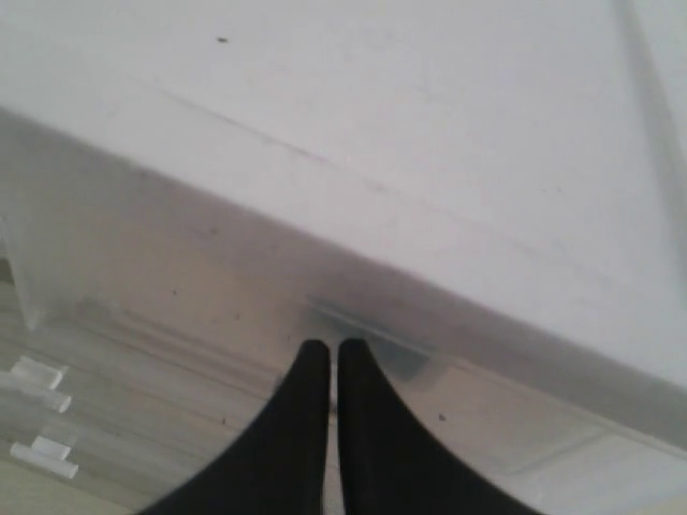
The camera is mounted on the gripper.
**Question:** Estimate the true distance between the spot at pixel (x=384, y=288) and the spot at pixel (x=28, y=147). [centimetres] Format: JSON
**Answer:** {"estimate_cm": 6.7}

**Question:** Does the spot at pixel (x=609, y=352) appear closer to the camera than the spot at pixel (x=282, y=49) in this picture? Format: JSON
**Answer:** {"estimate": true}

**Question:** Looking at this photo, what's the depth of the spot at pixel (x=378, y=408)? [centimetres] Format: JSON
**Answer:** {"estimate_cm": 8.6}

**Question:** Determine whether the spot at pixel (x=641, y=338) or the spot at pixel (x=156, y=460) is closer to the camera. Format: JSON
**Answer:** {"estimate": "spot at pixel (x=641, y=338)"}

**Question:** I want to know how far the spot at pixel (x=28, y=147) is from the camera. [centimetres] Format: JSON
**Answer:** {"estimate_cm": 9.3}

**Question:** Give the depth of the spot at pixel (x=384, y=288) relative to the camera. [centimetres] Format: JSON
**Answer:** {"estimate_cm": 9.6}

